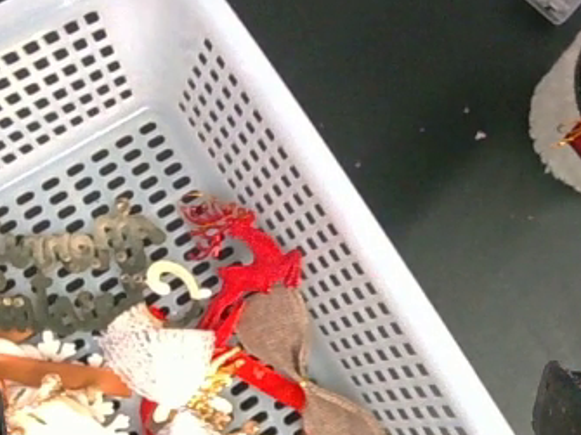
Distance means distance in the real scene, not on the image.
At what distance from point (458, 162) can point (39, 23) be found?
9.93 inches

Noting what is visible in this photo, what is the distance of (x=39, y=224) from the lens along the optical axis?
0.376m

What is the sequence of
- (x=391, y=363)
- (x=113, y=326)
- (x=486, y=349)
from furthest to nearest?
(x=486, y=349) → (x=113, y=326) → (x=391, y=363)

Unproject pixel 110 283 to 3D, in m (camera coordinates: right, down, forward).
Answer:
(-0.100, 0.036, 0.377)

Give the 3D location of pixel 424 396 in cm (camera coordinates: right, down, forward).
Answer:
(6.0, 8.0, 31.5)

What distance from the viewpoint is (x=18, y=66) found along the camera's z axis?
1.017 ft

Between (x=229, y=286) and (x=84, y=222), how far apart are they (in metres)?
0.091

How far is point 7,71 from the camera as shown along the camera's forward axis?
1.015 feet

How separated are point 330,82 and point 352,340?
0.160 m

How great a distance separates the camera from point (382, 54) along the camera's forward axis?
0.422 meters

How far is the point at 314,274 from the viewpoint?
34.5 cm

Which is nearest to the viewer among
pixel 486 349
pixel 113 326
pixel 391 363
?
pixel 391 363

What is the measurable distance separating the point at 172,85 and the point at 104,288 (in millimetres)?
118

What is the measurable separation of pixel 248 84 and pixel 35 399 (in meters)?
0.186

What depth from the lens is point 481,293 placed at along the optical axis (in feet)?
1.332

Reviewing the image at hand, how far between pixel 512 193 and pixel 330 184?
16.9 cm

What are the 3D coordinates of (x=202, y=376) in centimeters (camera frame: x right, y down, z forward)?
(-4.6, 8.2, 35.7)

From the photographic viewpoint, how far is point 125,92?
37.8cm

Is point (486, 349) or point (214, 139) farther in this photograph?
point (486, 349)

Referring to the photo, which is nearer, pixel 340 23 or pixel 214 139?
pixel 214 139

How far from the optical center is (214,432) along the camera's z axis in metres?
0.351

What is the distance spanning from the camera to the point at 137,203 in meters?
0.384

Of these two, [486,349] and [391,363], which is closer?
[391,363]
